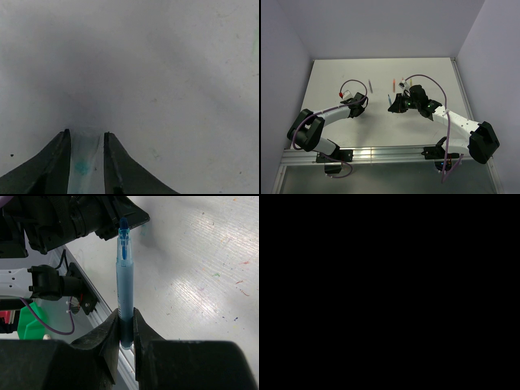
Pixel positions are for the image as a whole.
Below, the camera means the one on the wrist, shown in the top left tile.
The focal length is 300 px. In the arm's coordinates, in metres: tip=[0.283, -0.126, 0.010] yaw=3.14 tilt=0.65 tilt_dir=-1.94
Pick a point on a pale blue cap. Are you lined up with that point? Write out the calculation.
Pale blue cap: pixel (83, 163)
Spot straight below the gripper: (84, 134)
Gap right in the picture ≈ 0.000 m
Gap up in the picture ≈ -0.017 m
Picture right, in the arm's axes = (cos(yaw), sin(yaw)) = (cos(3.14), sin(3.14)) = (-1.000, 0.002)
Picture up, in the arm's axes = (-sin(yaw), cos(yaw)) = (-0.002, -1.000)
Move = gap right * picture right + gap up * picture up = 0.000 * (-1.000, 0.002) + (-0.017) * (-0.002, -1.000) = (0.000, 0.017) m
New position = tip + move = (0.283, -0.126) + (0.000, 0.017) = (0.283, -0.109) m
Length of the move = sqrt(0.000^2 + 0.017^2) = 0.017 m
Lined up (within 0.02 m)? 0.017 < 0.02, so yes
